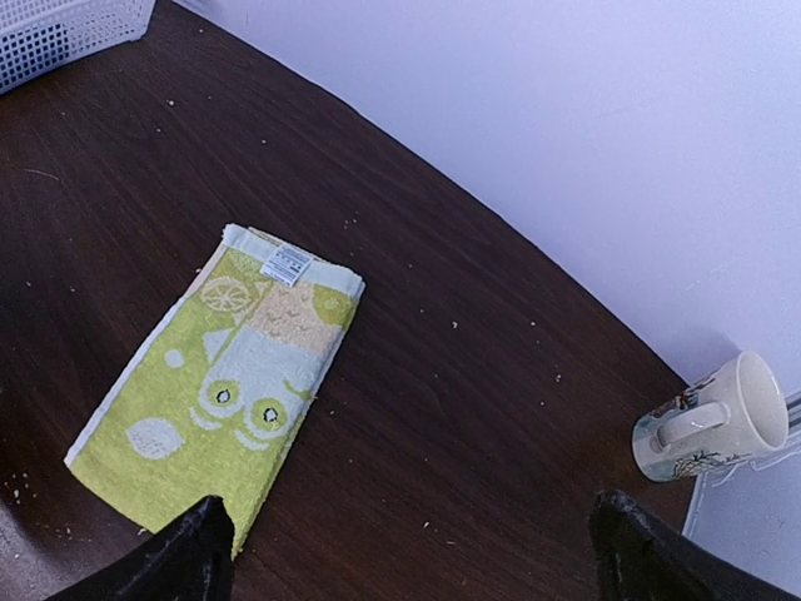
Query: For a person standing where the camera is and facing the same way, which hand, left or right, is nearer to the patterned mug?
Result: right
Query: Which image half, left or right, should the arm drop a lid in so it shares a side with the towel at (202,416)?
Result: left
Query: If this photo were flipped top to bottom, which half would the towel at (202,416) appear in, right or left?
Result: left
